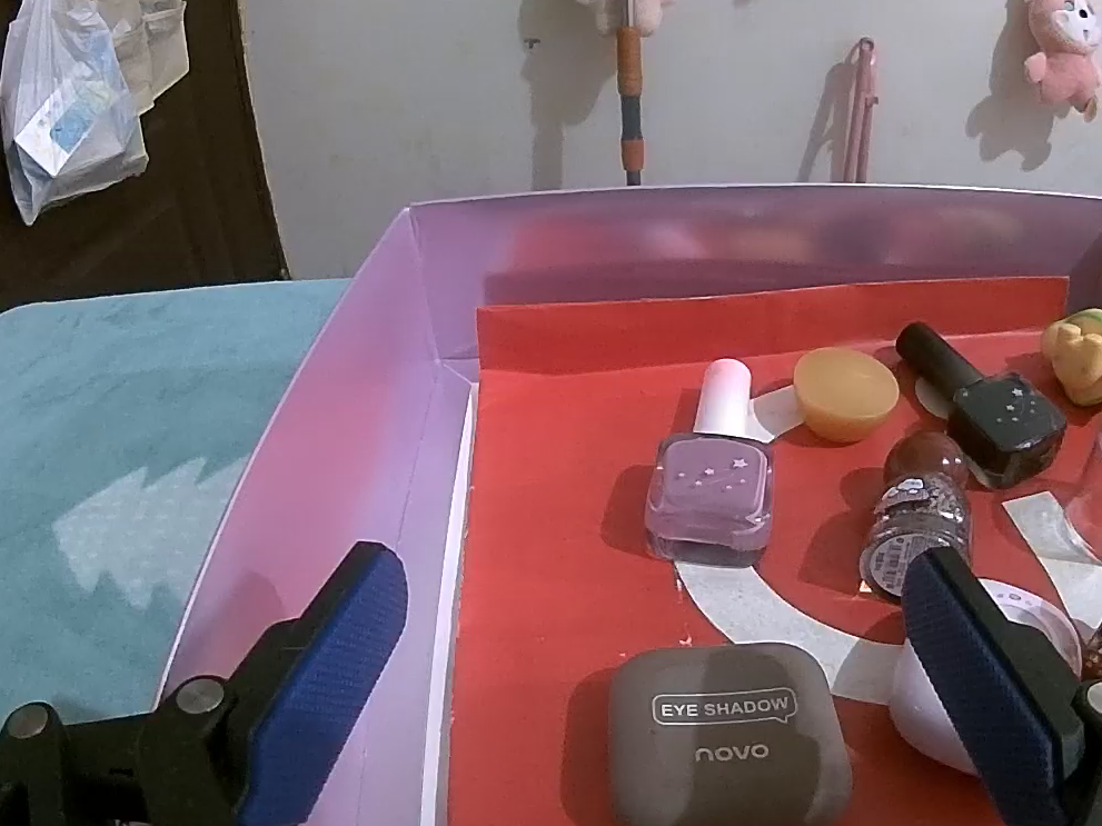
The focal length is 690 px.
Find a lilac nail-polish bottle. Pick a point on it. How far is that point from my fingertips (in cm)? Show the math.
Where the fingertips would meet: pixel (649, 545), depth ≈ 13.1 cm
Lilac nail-polish bottle: pixel (708, 507), depth ≈ 18.3 cm
Forward = object depth - fingertip depth = 18.3 - 13.1 = 5.2 cm
Right of the fingertips ≈ 1.6 cm
Down from the fingertips ≈ 0.3 cm
Distance = √(forward² + right² + down²) = √(5.2² + 1.6² + 0.3²) = 5.4 cm
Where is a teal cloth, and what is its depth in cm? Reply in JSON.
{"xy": [102, 491], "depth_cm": 20.2}
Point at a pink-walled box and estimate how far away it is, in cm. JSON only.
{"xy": [363, 451], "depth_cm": 17.2}
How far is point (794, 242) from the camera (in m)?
0.25
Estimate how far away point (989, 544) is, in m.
0.19
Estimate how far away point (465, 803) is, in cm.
12.6
